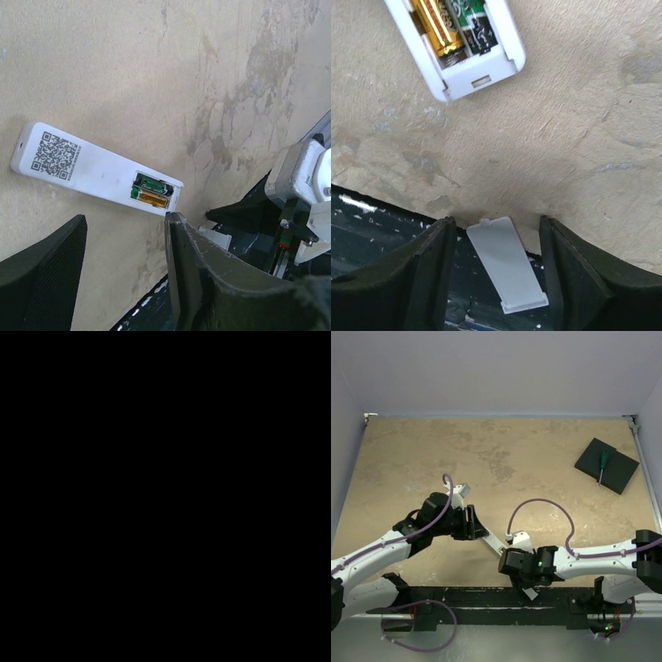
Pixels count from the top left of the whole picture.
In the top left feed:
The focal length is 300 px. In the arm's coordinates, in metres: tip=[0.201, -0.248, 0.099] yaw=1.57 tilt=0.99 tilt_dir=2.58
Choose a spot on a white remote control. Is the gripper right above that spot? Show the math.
White remote control: pixel (85, 165)
Going straight down, the gripper lands at: (55, 194)
Gap right in the image ≈ 0.013 m
Gap up in the image ≈ 0.022 m
Image right, in the arm's axes = (cos(yaw), sin(yaw)) = (cos(1.57), sin(1.57)) = (0.001, 1.000)
Image up, in the arm's axes = (-sin(yaw), cos(yaw)) = (-1.000, 0.001)
Move = gap right * image right + gap up * image up = 0.013 * (0.001, 1.000) + 0.022 * (-1.000, 0.001) = (-0.022, 0.013) m
Goal = tip + move = (0.201, -0.248) + (-0.022, 0.013) = (0.179, -0.235) m
Length of the move = sqrt((-0.022)^2 + 0.013^2) = 0.026 m
Lined up (within 0.02 m)? 0.026 >= 0.02, so no
